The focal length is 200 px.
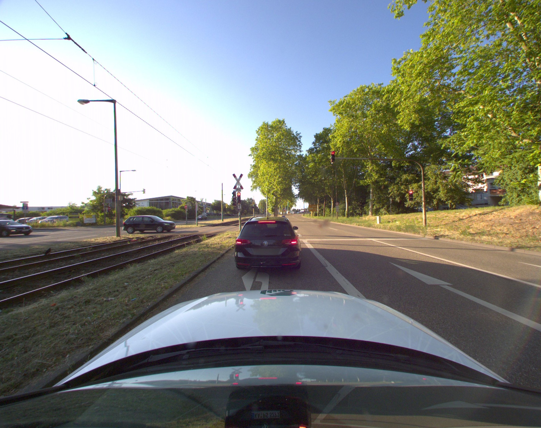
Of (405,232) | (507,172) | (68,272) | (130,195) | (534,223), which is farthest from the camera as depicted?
(130,195)

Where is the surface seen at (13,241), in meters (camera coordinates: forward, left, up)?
(15.57, 20.06, -2.15)

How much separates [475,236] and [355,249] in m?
6.96

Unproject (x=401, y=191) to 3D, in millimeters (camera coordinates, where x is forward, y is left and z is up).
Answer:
(27389, -17276, 2799)

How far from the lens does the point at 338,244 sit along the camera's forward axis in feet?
32.1

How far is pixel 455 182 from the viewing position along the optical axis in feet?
78.3

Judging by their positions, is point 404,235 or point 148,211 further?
point 148,211

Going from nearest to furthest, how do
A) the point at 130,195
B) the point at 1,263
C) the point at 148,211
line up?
the point at 1,263 < the point at 130,195 < the point at 148,211

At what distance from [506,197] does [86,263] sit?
1182 inches

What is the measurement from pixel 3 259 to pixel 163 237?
7.23 meters

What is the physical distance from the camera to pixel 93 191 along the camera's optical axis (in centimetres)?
3825

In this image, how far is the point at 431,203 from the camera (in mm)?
27266

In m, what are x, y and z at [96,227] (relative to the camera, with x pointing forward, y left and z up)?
(31.52, 27.72, -2.31)

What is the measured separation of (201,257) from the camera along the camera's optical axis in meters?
6.59

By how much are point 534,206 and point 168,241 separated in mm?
21549

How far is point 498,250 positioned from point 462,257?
270 centimetres

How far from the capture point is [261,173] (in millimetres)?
42820

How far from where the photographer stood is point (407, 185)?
2801 cm

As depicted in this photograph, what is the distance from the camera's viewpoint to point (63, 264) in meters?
6.98

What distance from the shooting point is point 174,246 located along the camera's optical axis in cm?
1086

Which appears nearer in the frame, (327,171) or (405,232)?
(405,232)

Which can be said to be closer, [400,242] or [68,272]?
[68,272]

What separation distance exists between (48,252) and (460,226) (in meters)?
22.5
